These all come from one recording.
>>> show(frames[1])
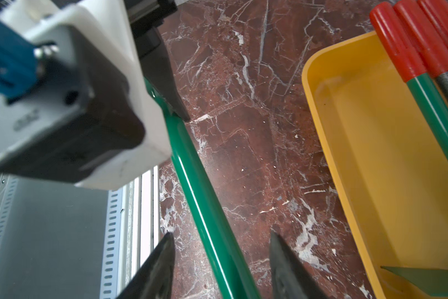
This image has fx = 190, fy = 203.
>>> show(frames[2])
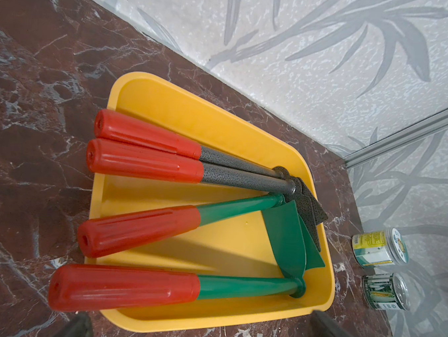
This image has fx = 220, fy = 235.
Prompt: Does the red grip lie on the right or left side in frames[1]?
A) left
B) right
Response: B)

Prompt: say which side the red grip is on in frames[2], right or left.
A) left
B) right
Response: A)

